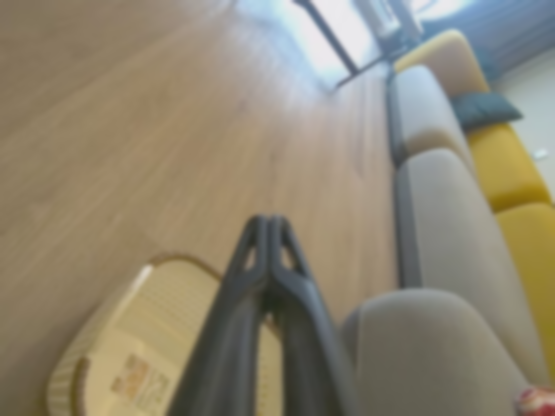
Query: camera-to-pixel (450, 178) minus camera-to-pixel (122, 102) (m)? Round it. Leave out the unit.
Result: 0.9
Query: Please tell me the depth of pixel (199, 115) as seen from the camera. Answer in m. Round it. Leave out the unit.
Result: 0.8
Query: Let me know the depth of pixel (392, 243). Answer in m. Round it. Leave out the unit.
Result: 1.5
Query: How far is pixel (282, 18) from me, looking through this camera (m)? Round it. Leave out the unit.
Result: 1.5
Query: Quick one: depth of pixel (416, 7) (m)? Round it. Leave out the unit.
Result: 3.3
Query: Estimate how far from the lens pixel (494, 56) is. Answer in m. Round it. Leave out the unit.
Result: 3.2
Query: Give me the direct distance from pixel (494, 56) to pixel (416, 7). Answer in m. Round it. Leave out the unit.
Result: 0.9
